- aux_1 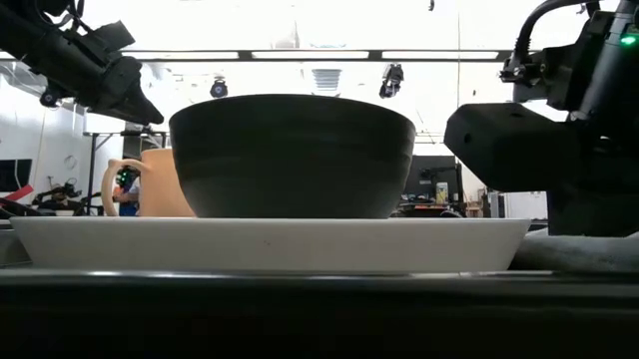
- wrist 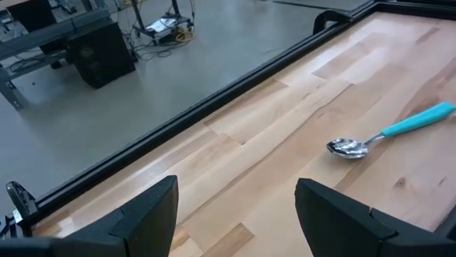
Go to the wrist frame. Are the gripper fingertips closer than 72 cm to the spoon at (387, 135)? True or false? true
